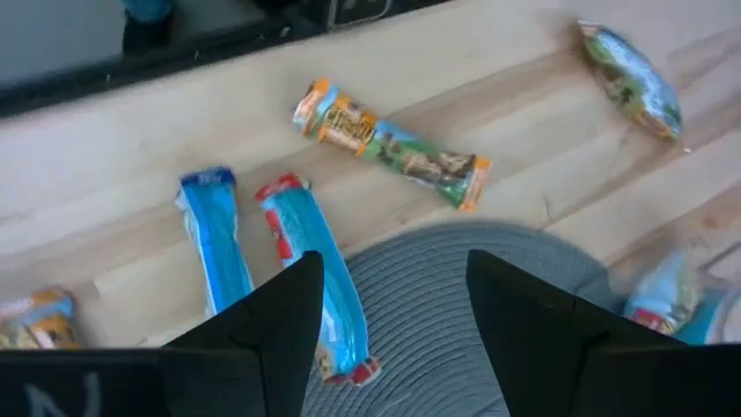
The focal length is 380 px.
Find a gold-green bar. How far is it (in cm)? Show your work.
Pixel: (388, 141)
Opposite edges: (301, 100), (481, 190)
Apparent size = √((481 - 301)² + (190 - 100)²) = 201 px
True size ≈ 13.2 cm
Depth = focal length · true size / apparent size = 380 · 13.2 / 201 = 25.0 cm
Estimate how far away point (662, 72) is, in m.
0.333
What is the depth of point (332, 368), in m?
0.209
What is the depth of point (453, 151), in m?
0.271
